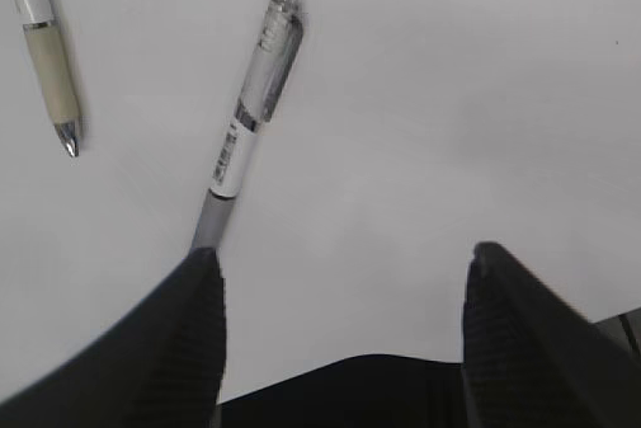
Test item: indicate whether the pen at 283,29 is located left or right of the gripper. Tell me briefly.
To bring the tool in line with the pen at 283,29, nudge it left.
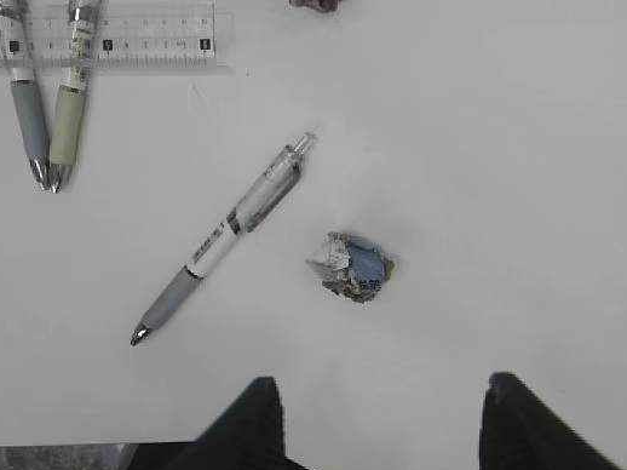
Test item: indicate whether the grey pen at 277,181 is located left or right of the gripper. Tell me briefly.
To bring the tool in line with the grey pen at 277,181, nudge it left.
